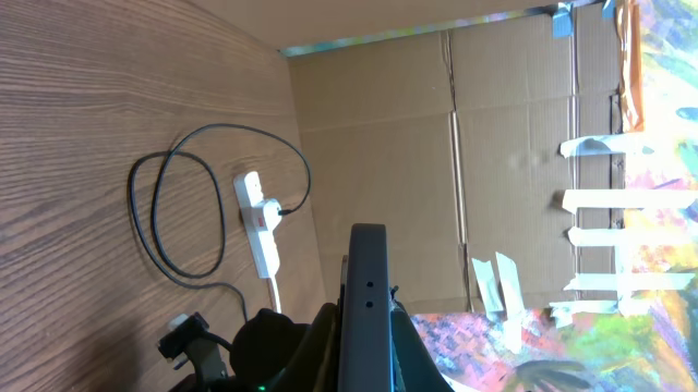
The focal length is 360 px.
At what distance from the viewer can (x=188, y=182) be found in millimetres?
494

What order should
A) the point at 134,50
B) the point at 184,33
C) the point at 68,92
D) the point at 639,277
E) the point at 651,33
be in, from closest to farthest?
the point at 68,92 < the point at 134,50 < the point at 184,33 < the point at 651,33 < the point at 639,277

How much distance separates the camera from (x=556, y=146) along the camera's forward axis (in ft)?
3.06

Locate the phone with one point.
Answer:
[365,305]

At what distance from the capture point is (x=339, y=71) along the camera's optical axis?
968mm

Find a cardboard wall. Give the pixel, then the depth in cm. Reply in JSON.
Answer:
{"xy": [437, 142], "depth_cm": 97.2}

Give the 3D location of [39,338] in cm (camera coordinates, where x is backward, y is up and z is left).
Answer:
(-28.4, -11.5, 25.1)

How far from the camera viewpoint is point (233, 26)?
0.68 m

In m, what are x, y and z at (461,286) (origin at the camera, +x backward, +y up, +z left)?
(-1.055, -0.270, -0.333)

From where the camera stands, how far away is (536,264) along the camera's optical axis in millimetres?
1011

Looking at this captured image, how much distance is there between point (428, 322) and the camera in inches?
43.13

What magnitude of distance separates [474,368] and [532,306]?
0.27 meters

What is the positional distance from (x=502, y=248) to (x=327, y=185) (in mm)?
535

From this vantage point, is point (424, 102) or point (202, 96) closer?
point (202, 96)

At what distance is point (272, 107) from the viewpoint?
2.741 ft

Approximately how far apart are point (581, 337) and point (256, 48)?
1198 millimetres

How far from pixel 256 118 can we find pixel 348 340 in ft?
2.39

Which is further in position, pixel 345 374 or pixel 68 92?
pixel 68 92

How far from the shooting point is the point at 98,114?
36.0 centimetres
